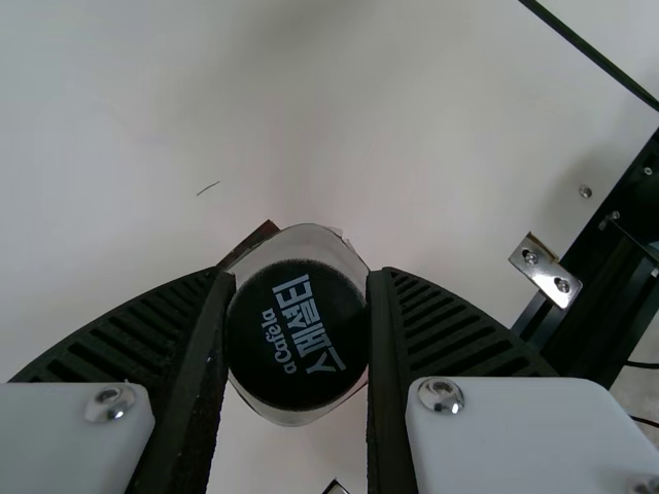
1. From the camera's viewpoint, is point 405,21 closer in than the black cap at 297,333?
Nope.
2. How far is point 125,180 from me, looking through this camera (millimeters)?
339 mm.
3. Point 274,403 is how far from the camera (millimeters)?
109 mm.
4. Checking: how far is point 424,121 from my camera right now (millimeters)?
395 mm.
